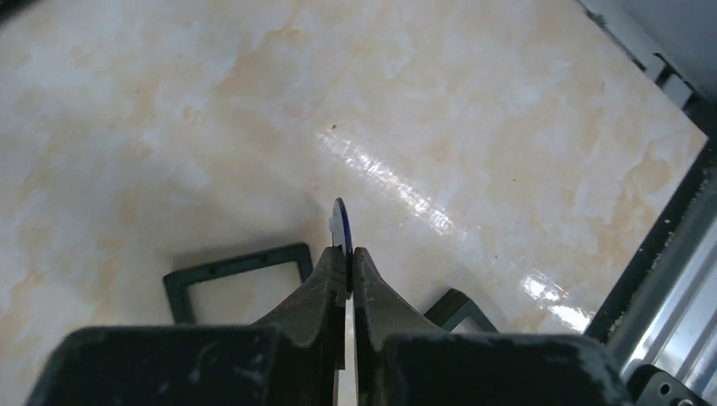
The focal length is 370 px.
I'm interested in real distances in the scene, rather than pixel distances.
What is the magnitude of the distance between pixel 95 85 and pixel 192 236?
83mm

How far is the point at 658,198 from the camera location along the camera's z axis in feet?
0.77

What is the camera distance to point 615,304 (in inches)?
9.43

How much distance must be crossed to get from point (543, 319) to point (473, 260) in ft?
0.20

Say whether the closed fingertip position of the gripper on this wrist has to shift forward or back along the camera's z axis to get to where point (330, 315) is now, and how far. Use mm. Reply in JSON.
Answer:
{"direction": "back", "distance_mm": 67}

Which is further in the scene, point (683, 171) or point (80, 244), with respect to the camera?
point (683, 171)

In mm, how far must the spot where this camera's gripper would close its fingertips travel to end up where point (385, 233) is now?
55

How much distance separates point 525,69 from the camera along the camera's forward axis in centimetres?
21.1

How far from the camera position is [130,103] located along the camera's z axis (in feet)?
0.56

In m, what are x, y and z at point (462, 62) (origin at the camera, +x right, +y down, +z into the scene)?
(0.058, -0.080, 0.203)

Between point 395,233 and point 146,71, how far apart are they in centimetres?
14.7

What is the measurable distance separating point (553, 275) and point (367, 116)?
149mm

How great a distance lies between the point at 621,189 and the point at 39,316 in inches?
12.88

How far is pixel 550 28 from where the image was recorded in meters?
0.21

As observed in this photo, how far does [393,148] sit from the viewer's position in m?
0.20

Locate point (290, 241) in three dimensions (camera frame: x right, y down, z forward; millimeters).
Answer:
(-36, 19, 190)

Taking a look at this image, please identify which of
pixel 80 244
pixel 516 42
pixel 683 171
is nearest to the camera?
pixel 80 244

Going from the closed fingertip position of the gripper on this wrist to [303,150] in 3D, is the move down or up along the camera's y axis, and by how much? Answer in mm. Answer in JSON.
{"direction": "up", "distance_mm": 49}

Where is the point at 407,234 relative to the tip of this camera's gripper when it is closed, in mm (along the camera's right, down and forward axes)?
(31, -4, 54)

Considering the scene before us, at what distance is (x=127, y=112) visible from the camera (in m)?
0.17

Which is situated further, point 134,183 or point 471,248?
point 471,248

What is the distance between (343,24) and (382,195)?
9.2 centimetres

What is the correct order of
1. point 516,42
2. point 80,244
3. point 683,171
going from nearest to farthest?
point 80,244 < point 516,42 < point 683,171

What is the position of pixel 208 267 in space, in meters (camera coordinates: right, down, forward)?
(-0.073, 0.030, 0.177)

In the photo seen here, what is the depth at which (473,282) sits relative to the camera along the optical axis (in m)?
0.21

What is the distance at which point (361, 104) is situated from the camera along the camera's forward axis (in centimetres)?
19.3

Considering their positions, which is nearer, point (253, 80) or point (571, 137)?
point (253, 80)
